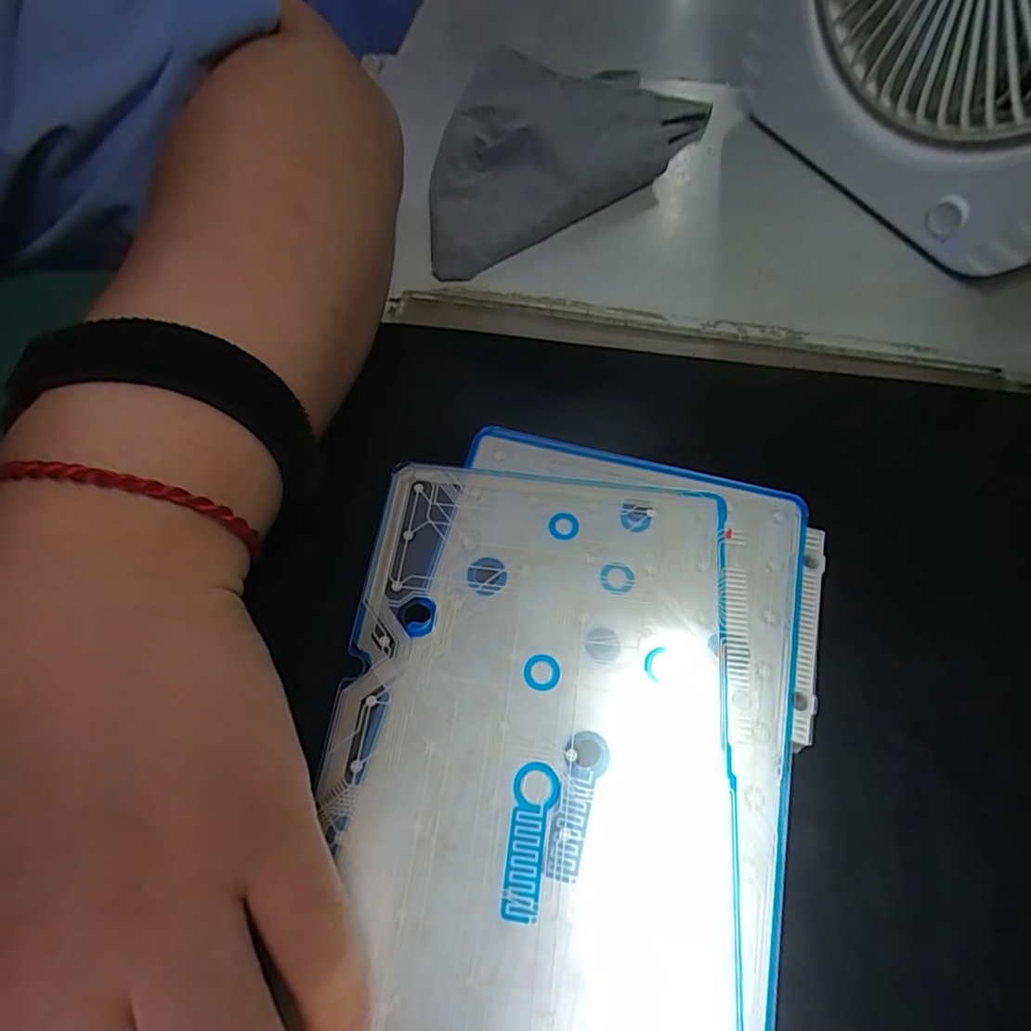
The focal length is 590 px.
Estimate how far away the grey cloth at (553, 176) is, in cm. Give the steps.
Edge pixels: (430, 258), (712, 108)
Real size ≈ 17.2 cm
Apparent size = √((712 − 430)² + (258 − 108)²) = 319 px
Distance = focal length × real size / apparent size = 590 × 17.2 / 319 = 31.8 cm
